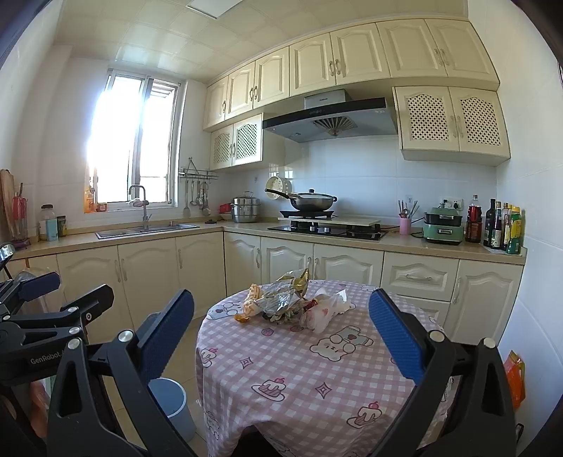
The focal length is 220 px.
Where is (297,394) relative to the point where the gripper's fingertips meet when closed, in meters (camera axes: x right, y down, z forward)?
(0.024, 0.211, 0.128)

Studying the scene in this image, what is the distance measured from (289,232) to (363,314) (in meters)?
0.943

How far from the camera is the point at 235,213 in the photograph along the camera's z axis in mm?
2032

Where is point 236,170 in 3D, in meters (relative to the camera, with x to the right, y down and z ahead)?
(-0.475, -0.629, 2.232)

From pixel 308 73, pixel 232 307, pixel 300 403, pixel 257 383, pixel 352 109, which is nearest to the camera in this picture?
pixel 300 403

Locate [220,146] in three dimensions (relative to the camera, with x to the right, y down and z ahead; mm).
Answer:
(-630, -869, 2096)

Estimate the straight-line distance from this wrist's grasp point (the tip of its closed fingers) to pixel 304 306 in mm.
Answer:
385

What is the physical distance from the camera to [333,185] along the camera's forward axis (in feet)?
5.706

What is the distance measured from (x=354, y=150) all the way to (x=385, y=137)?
0.282m

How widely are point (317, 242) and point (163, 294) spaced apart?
1100mm

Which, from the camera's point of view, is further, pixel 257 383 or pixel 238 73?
pixel 238 73

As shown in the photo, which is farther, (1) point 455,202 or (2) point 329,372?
(1) point 455,202

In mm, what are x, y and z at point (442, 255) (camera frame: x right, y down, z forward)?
(770, 124, 823)

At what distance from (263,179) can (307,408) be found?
2104mm

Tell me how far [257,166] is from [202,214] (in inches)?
30.23

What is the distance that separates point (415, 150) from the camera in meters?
1.074

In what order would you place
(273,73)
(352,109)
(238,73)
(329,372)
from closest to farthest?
(329,372) → (352,109) → (273,73) → (238,73)

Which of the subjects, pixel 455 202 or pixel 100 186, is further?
pixel 100 186

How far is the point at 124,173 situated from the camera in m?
1.579

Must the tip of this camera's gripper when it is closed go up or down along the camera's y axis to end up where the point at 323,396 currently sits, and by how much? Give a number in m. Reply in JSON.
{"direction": "down", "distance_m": 0.213}

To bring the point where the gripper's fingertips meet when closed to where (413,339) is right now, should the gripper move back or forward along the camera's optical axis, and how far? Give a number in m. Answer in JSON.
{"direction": "back", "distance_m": 0.060}

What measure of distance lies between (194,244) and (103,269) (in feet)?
2.302

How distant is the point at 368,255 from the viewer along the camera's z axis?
106.0cm

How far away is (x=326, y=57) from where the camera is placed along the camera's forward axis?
1177 millimetres

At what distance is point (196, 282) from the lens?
1.540 metres

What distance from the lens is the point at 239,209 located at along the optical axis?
6.578 ft

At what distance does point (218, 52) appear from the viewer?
1435 mm
